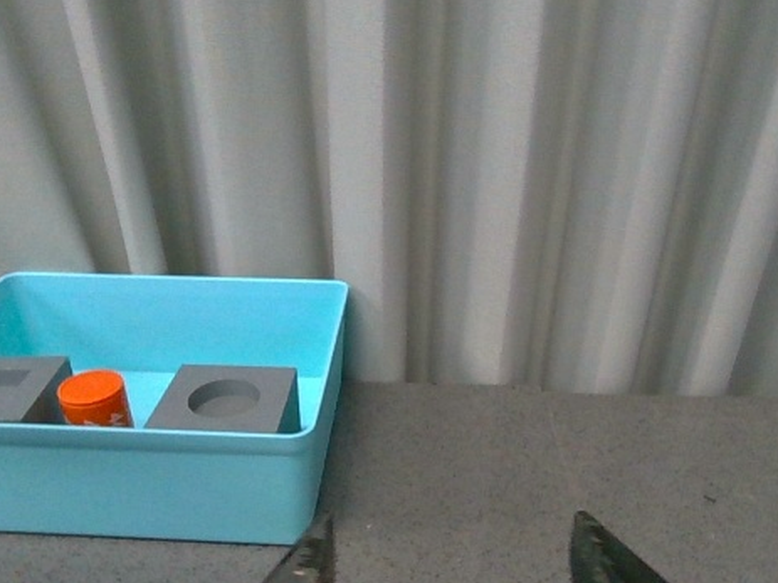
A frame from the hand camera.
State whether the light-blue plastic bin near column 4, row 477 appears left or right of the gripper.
left
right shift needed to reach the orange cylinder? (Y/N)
N
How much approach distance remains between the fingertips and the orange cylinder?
31.9 cm
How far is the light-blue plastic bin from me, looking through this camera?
43.0 cm
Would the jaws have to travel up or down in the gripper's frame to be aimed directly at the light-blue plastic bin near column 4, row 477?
down
